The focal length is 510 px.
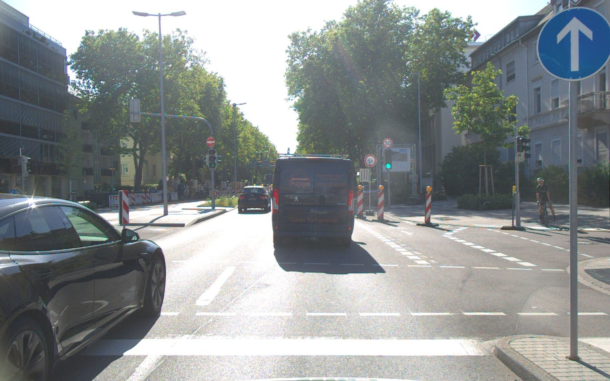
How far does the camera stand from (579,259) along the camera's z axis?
1132cm

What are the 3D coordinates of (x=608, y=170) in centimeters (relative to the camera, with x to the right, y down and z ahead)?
(1522, -81, 2611)

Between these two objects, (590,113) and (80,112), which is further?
(80,112)

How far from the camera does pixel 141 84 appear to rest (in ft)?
172

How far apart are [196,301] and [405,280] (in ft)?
11.6

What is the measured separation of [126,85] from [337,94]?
857 inches

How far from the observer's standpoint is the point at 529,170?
1506 inches

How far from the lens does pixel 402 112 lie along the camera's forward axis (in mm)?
46175

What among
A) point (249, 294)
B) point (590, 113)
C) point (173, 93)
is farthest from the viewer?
point (173, 93)

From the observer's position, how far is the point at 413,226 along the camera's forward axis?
63.5 ft

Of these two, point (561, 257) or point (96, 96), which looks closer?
point (561, 257)

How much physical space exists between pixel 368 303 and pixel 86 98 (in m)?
53.7

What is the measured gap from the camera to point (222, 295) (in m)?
7.25

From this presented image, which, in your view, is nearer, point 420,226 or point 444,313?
point 444,313

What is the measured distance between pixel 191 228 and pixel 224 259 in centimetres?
807

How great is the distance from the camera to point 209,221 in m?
21.9

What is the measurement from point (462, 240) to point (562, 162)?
73.2ft

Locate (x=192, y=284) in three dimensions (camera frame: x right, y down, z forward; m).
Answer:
(-1.81, 1.44, 7.92)

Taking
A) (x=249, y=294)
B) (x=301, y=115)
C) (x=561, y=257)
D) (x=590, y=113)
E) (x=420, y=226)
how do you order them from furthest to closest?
(x=301, y=115) > (x=590, y=113) > (x=420, y=226) > (x=561, y=257) > (x=249, y=294)

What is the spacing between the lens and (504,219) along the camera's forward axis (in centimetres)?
2109

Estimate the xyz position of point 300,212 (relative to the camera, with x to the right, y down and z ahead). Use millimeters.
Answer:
(-234, 576, 12139)

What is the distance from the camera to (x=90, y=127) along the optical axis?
56.9m

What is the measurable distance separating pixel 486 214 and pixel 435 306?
1817 cm
